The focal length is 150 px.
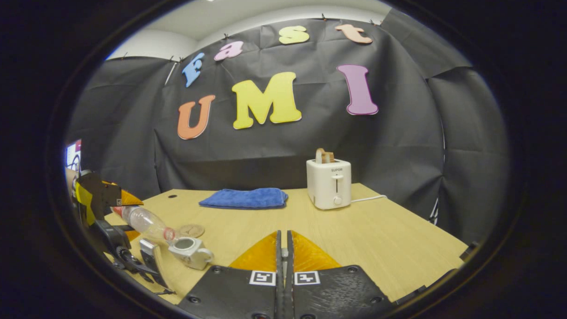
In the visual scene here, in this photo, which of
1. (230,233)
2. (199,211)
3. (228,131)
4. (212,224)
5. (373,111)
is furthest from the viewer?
(228,131)

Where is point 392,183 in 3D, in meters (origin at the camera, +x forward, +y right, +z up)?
(0.539, 0.503, -0.119)

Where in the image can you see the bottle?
(147, 222)

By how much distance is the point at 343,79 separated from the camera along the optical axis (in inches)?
21.40

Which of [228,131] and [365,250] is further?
[228,131]

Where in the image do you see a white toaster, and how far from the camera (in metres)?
(329, 182), 0.413 metres

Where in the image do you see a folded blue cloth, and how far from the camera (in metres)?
[243, 198], 0.541 metres

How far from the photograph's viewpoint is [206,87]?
2.484 feet

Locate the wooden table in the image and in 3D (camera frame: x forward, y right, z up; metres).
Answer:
(381, 236), at (0.227, 0.214, -0.187)

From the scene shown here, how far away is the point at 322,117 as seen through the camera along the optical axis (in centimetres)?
59.9

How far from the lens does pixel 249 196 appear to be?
0.563 metres

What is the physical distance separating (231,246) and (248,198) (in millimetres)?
282

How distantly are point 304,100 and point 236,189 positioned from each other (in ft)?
1.963

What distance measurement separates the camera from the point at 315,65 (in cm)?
59.2

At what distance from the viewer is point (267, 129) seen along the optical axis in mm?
682

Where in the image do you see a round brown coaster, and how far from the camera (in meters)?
[191,230], 0.306 meters

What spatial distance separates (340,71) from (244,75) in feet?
1.679

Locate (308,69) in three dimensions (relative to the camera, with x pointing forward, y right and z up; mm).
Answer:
(604, 121, 507)

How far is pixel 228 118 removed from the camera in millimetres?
729

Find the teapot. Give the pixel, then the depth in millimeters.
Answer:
[189, 250], 156 millimeters

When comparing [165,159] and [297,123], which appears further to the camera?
[165,159]

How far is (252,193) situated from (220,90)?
2.245 feet

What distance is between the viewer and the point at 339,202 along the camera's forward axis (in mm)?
410
